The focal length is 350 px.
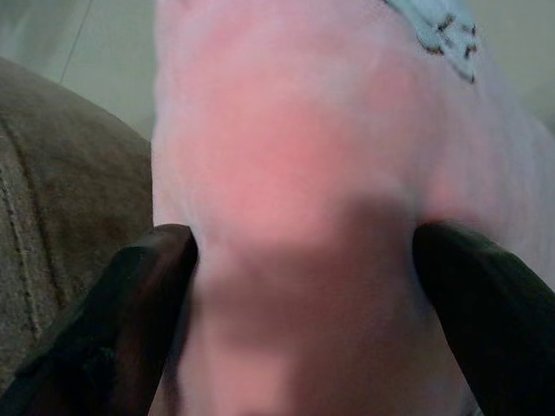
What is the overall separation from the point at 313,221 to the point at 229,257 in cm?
2.1

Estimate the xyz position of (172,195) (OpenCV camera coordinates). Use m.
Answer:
(-0.033, -0.004, 0.108)

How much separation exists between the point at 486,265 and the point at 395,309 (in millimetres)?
22

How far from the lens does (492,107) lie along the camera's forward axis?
136mm

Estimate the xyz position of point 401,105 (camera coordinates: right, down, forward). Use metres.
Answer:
(0.032, -0.028, 0.094)

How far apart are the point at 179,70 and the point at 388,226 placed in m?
0.077

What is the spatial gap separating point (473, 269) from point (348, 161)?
0.035 m

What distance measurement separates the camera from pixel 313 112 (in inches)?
3.27

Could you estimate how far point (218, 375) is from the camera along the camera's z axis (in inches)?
3.06

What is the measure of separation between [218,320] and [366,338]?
33 millimetres

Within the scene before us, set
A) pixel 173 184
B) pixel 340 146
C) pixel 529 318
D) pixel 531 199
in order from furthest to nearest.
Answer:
pixel 531 199
pixel 173 184
pixel 340 146
pixel 529 318

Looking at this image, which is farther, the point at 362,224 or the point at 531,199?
the point at 531,199

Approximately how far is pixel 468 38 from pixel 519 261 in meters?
0.097

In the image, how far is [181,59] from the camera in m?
0.108

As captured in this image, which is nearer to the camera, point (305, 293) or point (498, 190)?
point (305, 293)

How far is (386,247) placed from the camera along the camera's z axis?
85 millimetres

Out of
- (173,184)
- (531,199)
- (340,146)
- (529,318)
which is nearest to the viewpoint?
(529,318)

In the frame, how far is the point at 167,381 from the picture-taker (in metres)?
0.086

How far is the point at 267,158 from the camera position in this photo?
8.1 cm

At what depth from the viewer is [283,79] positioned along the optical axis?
0.286 feet

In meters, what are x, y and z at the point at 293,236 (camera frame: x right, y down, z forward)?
(0.003, 0.006, 0.077)

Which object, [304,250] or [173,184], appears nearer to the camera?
[304,250]

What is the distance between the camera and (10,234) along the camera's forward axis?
0.136m
